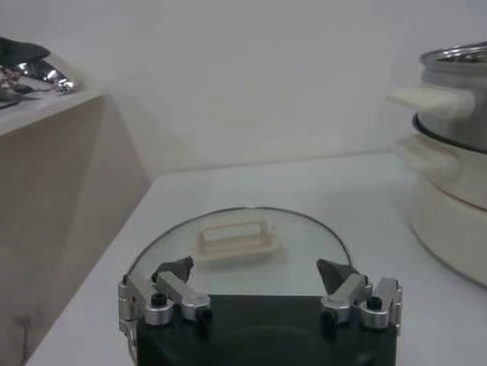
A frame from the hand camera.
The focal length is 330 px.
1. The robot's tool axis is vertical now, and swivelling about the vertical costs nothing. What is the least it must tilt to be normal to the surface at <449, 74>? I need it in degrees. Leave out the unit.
83
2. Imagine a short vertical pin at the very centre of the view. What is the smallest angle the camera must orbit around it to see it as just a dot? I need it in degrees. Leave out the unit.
64
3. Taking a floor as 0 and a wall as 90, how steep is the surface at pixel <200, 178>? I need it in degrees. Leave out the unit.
0
